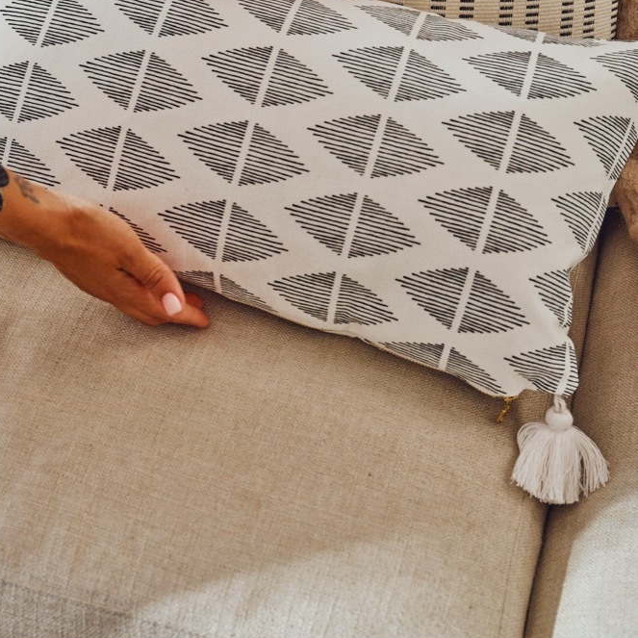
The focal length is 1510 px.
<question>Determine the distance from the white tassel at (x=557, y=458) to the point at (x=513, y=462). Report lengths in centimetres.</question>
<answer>3.5</answer>
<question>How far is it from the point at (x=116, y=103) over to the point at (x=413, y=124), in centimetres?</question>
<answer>22.4</answer>
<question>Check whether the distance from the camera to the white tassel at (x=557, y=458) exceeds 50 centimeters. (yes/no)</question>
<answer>Yes</answer>
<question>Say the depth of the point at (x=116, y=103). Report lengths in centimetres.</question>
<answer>114.9</answer>
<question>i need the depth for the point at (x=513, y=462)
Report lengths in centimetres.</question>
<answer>113.0</answer>
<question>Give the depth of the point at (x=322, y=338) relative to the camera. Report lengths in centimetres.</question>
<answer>118.5</answer>
